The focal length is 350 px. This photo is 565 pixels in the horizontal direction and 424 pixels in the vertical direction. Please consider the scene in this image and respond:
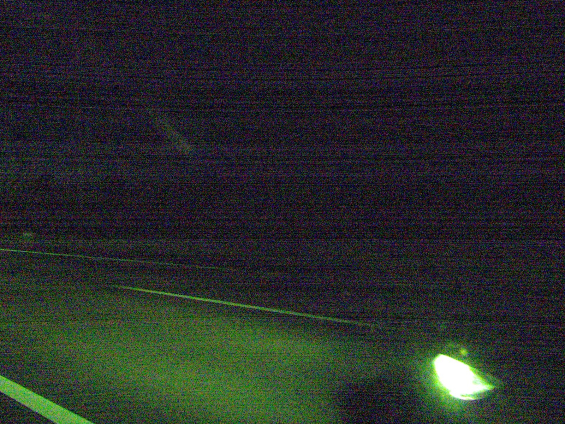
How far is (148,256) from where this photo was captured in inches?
624

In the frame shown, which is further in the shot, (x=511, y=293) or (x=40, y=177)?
(x=40, y=177)

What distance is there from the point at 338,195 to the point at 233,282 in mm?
36850

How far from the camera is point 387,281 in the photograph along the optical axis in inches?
367

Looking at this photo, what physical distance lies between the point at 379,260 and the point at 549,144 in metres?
17.1

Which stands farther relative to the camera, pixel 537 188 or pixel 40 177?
pixel 40 177

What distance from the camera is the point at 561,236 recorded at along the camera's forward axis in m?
19.7

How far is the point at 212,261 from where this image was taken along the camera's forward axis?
1374cm

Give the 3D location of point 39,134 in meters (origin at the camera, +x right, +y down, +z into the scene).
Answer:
(-51.83, -15.94, 73.03)

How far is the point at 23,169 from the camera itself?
76193 mm

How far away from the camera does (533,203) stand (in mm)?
22077

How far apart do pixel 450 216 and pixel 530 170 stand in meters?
21.4

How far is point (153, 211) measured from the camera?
146 feet

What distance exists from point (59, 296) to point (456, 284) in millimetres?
9062

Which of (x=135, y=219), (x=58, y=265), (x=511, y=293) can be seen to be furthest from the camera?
(x=135, y=219)

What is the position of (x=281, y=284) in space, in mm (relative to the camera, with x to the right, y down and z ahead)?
(-25, 1755, 8633)

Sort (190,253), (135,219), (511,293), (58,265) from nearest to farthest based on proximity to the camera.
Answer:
1. (511,293)
2. (58,265)
3. (190,253)
4. (135,219)

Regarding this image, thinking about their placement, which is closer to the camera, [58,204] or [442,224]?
[442,224]

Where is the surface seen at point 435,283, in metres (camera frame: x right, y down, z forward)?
(3.88, 1.76, 8.88)

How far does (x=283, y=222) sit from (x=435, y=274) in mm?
28204

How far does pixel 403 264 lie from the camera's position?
12.5 metres

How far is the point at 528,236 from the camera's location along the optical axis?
67.0ft

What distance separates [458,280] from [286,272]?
16.0 feet
